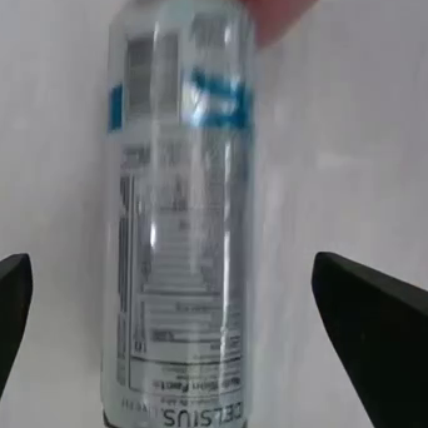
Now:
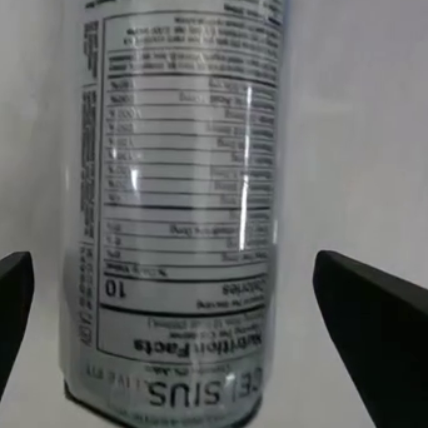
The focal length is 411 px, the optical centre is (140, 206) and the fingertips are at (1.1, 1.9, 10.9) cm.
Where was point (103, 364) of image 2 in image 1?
[133, 398]
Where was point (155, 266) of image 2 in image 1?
[166, 331]
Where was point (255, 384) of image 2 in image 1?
[238, 413]
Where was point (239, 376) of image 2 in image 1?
[224, 406]
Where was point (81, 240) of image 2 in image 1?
[119, 313]
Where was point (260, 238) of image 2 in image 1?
[236, 311]
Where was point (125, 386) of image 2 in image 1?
[148, 412]
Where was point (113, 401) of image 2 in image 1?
[138, 423]
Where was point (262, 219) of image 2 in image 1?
[236, 299]
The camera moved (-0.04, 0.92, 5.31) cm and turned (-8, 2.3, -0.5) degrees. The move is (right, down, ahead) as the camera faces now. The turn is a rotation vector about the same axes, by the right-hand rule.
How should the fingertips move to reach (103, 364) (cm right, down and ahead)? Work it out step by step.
Match in image 1: (133, 398)
Lens distortion: small
Without the rotation = (133, 398) rotated by (8, -2.3, 0.5) degrees = (116, 332)
Parallax in y = 332 − 364 = -32 px
Pixels from centre = 332 − 206 = 126 px
Depth = (focal length × move down − pixels from centre × move ahead) / parallax = (411 × 0.92 − 126 × 5.31) / (-32) = (378.12 − 669.06) / (-32) = -290.94 / (-32) = 9.1 cm
Right of the camera = (x − centre x) × depth / focal length = (103 − 140) × 9.1 / 411 = -0.8 cm
Down from the camera = (y − centre y) × depth / focal length = (364 − 206) × 9.1 / 411 = 3.5 cm
From the fingertips = (right, down, depth) − fingertips = (-0.8, 3.5, 9.1) − (1.1, 1.9, 10.9) = (-1.9, 1.6, -1.8) cm
Between the fingers? yes
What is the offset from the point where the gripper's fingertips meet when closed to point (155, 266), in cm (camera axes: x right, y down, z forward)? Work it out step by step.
Match in image 1: (166, 331)
Lens distortion: small
Without the rotation = (166, 331) rotated by (8, -2.3, 0.5) degrees = (148, 270)
Parallax in x = 148 − 155 = -7 px, too small to triangulate
Estimated depth ≈ 8.5 cm
Right of the camera = (x − centre x) × depth / focal length = (155 − 140) × 8.5 / 411 = 0.3 cm
Down from the camera = (y − centre y) × depth / focal length = (266 − 206) × 8.5 / 411 = 1.2 cm
From the fingertips = (right, down, depth) − fingertips = (0.3, 1.2, 8.5) − (1.1, 1.9, 10.9) = (-0.8, -0.7, -2.4) cm
Between the fingers? maybe
